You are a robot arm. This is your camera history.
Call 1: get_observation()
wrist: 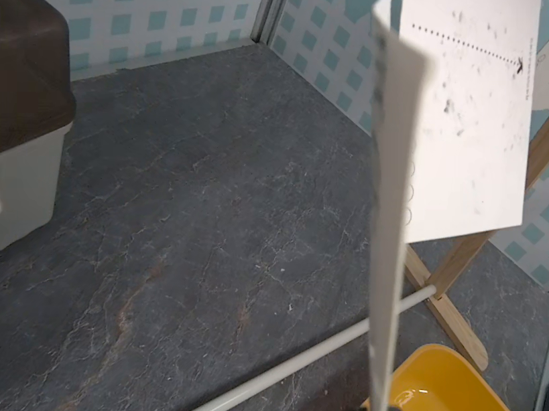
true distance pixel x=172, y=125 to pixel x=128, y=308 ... 268 mm.
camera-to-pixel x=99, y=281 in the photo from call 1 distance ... 477 mm.
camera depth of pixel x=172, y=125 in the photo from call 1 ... 651 mm.
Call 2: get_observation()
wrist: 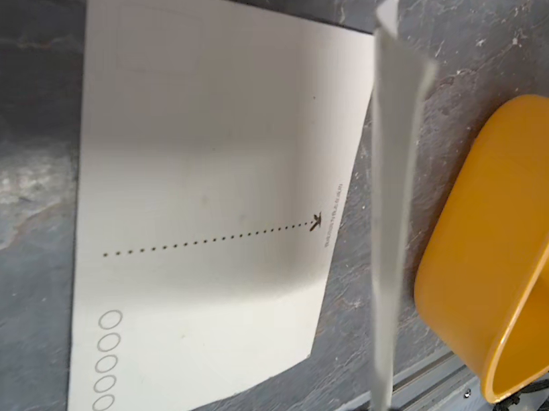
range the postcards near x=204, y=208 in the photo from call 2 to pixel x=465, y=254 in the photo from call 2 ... 137 mm.
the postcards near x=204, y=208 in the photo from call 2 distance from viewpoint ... 152 mm.
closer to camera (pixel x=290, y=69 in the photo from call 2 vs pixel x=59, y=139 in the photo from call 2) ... Pixel x=59, y=139 in the photo from call 2.
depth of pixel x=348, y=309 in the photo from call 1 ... 542 mm.
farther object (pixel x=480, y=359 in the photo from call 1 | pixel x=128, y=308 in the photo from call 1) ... Pixel x=480, y=359 in the photo from call 1.
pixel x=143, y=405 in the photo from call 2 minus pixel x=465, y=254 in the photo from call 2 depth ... -42 mm.
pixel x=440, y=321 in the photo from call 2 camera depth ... 232 mm.
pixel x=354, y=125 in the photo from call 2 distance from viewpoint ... 173 mm.
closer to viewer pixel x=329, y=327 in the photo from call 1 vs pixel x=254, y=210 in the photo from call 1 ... Pixel x=329, y=327 in the photo from call 1.
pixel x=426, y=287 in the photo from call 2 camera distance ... 238 mm.
